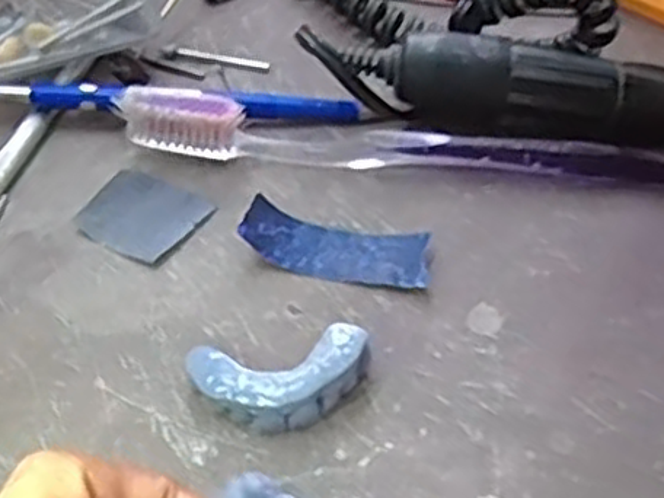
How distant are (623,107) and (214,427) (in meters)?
0.17

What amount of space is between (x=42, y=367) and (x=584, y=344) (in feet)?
0.50

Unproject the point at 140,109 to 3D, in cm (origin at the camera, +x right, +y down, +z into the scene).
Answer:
(-6.1, -4.4, 30.0)

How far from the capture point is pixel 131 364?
0.26 meters

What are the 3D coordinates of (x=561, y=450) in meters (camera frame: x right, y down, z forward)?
(0.061, 0.053, 0.247)

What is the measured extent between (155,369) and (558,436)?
112 millimetres

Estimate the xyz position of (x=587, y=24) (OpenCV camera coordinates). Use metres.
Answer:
(0.091, -0.080, 0.332)

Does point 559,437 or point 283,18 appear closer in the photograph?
point 559,437

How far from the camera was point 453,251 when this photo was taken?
29.3cm

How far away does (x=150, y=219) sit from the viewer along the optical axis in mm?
296

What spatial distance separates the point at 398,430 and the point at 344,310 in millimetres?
42

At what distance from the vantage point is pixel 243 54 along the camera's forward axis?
35.4 centimetres

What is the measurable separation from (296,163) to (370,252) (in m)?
0.05

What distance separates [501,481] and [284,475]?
0.06 meters

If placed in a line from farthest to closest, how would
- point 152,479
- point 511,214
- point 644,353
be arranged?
point 511,214
point 644,353
point 152,479

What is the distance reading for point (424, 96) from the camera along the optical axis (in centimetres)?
31.9

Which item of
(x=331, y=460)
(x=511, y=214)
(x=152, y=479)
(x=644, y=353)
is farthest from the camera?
(x=511, y=214)

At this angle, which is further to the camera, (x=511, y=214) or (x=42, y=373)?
(x=511, y=214)

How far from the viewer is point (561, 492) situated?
0.784ft

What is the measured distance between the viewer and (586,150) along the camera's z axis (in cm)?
30.9

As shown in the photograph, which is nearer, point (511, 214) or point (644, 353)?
point (644, 353)

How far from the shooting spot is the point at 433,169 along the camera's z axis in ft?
1.03

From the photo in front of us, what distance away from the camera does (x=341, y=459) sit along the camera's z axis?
0.24 metres
